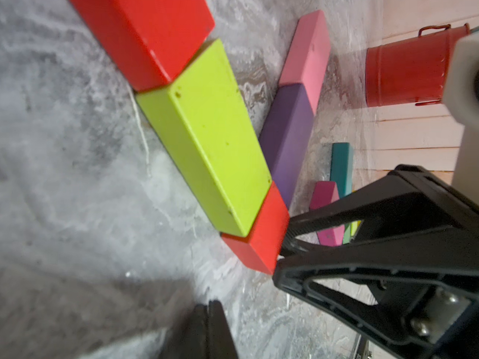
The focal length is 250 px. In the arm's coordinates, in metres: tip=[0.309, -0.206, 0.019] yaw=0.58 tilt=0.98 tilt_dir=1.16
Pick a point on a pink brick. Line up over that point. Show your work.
Pink brick: pixel (307, 57)
Spot straight below the gripper: (199, 308)
Gap right in the image ≈ 0.073 m
Gap up in the image ≈ 0.112 m
Image right, in the arm's axes = (cos(yaw), sin(yaw)) = (cos(0.58), sin(0.58)) = (0.836, 0.548)
Image up, in the arm's axes = (-sin(yaw), cos(yaw)) = (-0.548, 0.836)
Move = gap right × image right + gap up × image up = 0.073 × (0.836, 0.548) + 0.112 × (-0.548, 0.836) = (0.000, 0.134) m
Target = tip + move = (0.309, -0.206) + (0.000, 0.134) = (0.309, -0.072) m
Length of the move = √(0.000² + 0.134²) = 0.134 m
Lined up to begin with (within 0.02 m)? 0.134 ≥ 0.02, so no
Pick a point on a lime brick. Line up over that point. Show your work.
Lime brick: pixel (196, 111)
Spot straight below the gripper: (199, 308)
Gap right in the image ≈ -0.022 m
Gap up in the image ≈ 0.066 m
Image right, in the arm's axes = (cos(yaw), sin(yaw)) = (cos(0.58), sin(0.58)) = (0.836, 0.548)
Image up, in the arm's axes = (-sin(yaw), cos(yaw)) = (-0.548, 0.836)
Move = gap right × image right + gap up × image up = -0.022 × (0.836, 0.548) + 0.066 × (-0.548, 0.836) = (-0.055, 0.043) m
Target = tip + move = (0.309, -0.206) + (-0.055, 0.043) = (0.254, -0.163) m
Length of the move = √((-0.055)² + 0.043²) = 0.070 m
Lined up to begin with (within 0.02 m)? 0.070 ≥ 0.02, so no
